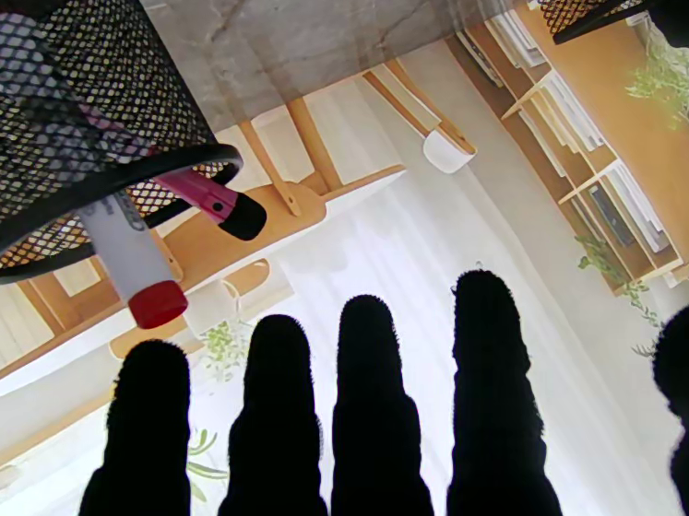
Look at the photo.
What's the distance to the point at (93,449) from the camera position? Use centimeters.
Around 42.4 centimeters

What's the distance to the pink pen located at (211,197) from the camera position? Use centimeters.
Around 19.6 centimeters

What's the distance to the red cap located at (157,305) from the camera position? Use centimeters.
Around 13.3 centimeters

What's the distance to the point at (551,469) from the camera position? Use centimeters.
Around 44.5 centimeters

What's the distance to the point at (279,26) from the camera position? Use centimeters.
Around 33.1 centimeters

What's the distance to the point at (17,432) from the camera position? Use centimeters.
Around 42.2 centimeters

